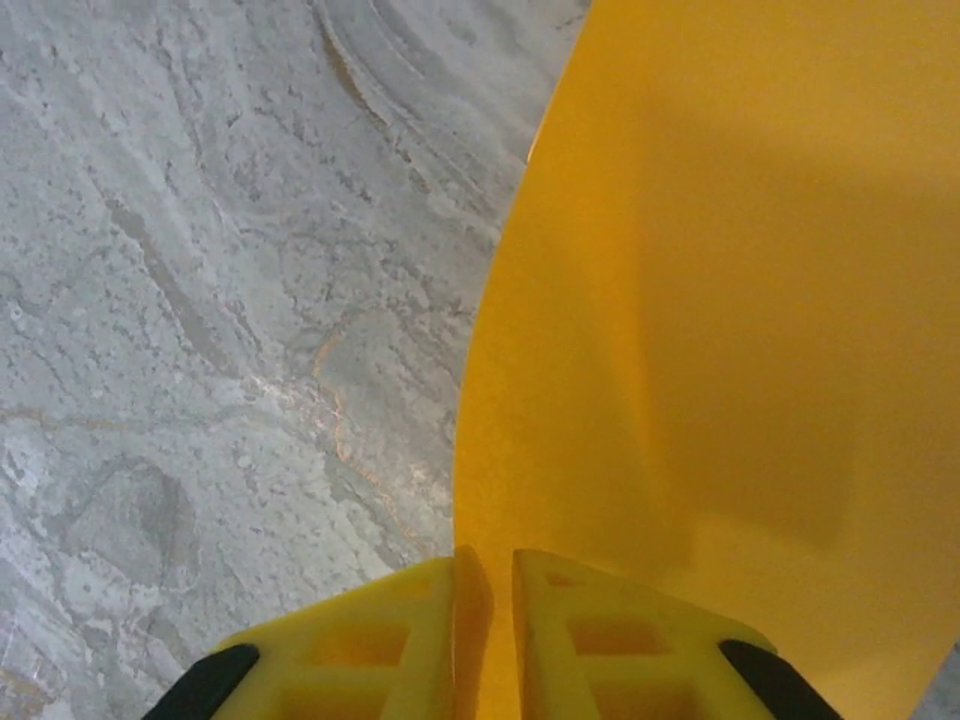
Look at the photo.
**Compute the displacement from the fingertips to the paper at (720, 300) in the end-effector frame.**
right: 0.041 m, then up: 0.038 m, then forward: 0.028 m

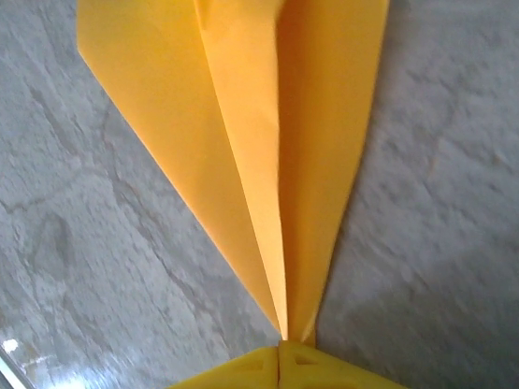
**Compute the displacement from the fingertips to the paper plane at (265, 159) in the end-effector frame.**
left: 0.003 m, then up: 0.048 m, then forward: 0.019 m

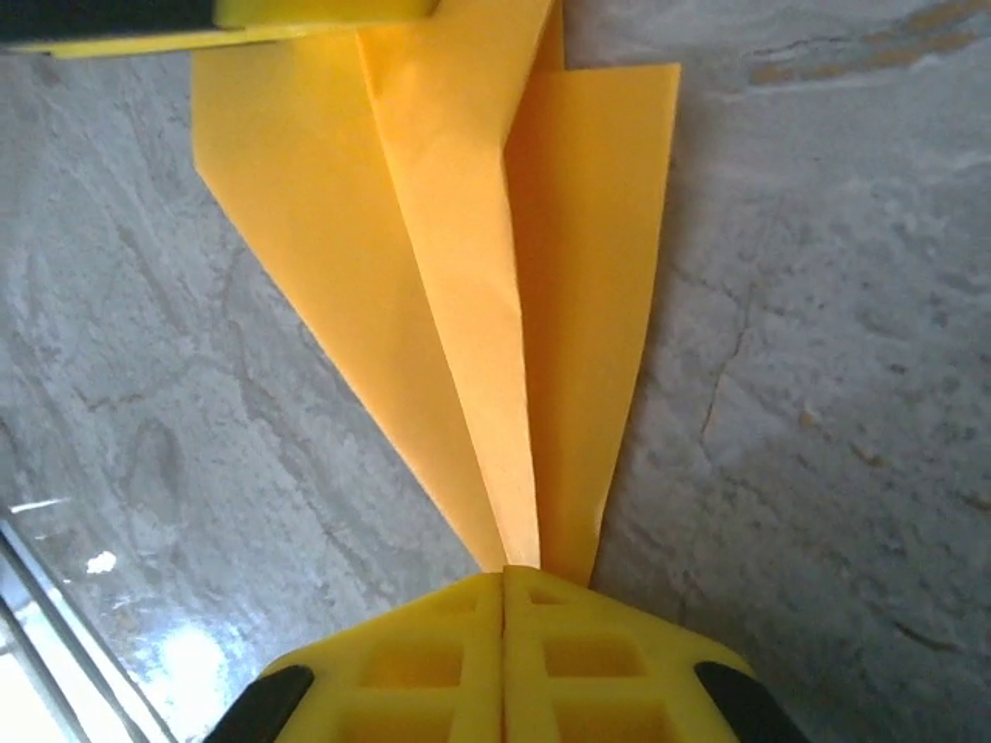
**Compute the displacement from the fingertips to the paper plane at (482, 279) in the end-effector frame.**
left: 0.003 m, then up: 0.046 m, then forward: 0.019 m

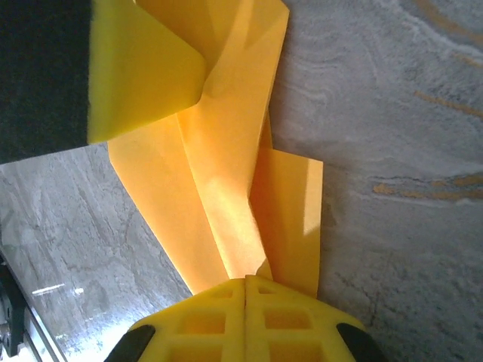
**Compute the displacement from the fingertips to the sheet at (227, 173) in the end-effector frame.**
left: 0.006 m, then up: 0.035 m, then forward: 0.016 m

